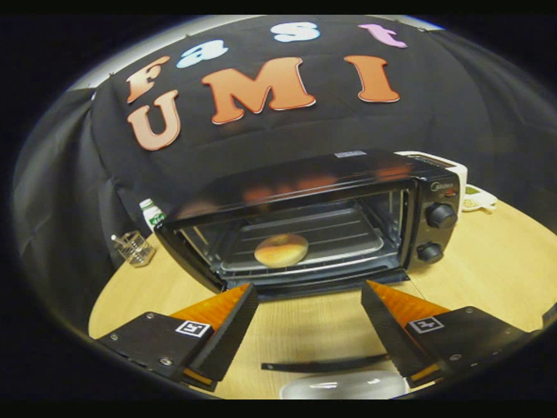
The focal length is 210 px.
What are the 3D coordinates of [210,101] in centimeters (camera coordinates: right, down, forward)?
(-30.1, -50.6, 70.6)

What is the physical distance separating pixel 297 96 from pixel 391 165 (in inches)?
23.75

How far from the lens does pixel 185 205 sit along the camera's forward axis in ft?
0.949

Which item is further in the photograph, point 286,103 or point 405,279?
point 286,103

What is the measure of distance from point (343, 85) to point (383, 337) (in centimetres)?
83.5

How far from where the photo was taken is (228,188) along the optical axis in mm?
319

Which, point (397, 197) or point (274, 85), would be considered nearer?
point (397, 197)

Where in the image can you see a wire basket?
[133, 248]

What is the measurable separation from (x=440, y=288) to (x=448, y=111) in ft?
2.820

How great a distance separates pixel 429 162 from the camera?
34.0 centimetres

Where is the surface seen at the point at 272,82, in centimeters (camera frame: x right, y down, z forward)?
(-4.6, -55.4, 64.4)

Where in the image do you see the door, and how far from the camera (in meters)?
(334, 363), 0.159 meters

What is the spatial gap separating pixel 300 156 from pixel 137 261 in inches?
28.88

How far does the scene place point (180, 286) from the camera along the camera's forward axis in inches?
15.20

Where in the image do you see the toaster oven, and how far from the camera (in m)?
(315,223), 0.365 m

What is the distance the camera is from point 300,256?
0.869 feet

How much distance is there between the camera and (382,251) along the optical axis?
0.790 feet

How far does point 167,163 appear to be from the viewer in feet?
2.857

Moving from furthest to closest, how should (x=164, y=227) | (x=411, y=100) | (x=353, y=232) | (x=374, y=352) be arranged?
(x=411, y=100) > (x=353, y=232) > (x=164, y=227) > (x=374, y=352)

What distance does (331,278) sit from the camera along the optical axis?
263mm
